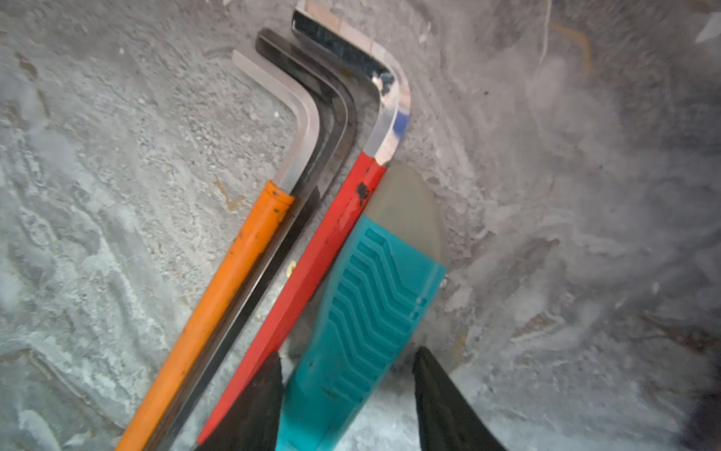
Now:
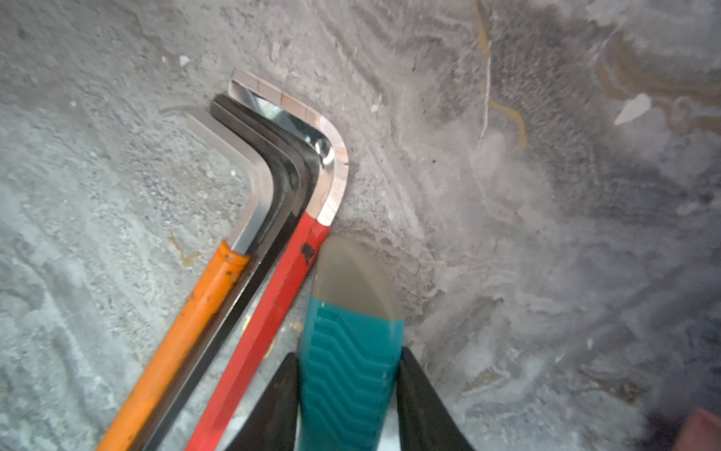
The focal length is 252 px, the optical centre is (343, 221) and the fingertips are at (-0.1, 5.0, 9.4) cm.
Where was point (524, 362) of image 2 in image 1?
[580, 308]
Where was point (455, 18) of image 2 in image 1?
out of view
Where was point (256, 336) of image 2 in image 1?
[302, 279]
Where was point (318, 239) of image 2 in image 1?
[375, 177]
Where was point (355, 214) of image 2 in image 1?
[401, 153]
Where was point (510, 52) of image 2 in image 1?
out of view
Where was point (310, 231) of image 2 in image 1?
[367, 169]
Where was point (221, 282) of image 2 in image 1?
[269, 220]
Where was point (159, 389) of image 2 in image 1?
[209, 326]
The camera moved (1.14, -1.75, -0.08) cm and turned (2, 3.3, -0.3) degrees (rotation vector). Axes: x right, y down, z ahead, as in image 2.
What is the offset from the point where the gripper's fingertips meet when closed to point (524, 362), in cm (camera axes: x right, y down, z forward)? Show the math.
Match in image 1: (580, 308)
Lens distortion: small
With the camera's turn undone = (580, 308) rotated by (-2, -3.3, 0.3) degrees = (556, 314)
Parallax in y = 314 - 362 = -48 px
Pixels from centre = 314 - 221 = 93 px
Depth = (focal length × move down - pixels from centre × move ahead) / parallax = (252 × (-1.75) - 93 × (-0.08)) / (-48) = (-441 - (-7.44)) / (-48) = -433.56 / (-48) = 9.0 cm
Right of the camera ≈ 6.6 cm
Down from the camera ≈ 4.8 cm
From the fingertips = (right, down, depth) - fingertips = (6.6, 4.8, 9.0) - (-0.1, 5.0, 9.4) = (6.7, -0.2, -0.4) cm
Between the fingers? no
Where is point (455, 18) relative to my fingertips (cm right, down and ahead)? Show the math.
Match in image 1: out of view, so can't triangulate
Depth ≈ 8.7 cm
Right of the camera ≈ 3.9 cm
Down from the camera ≈ -6.6 cm
From the fingertips = (right, down, depth) - fingertips = (3.9, -6.6, 8.7) - (-0.1, 5.0, 9.4) = (4.0, -11.6, -0.7) cm
Between the fingers? no
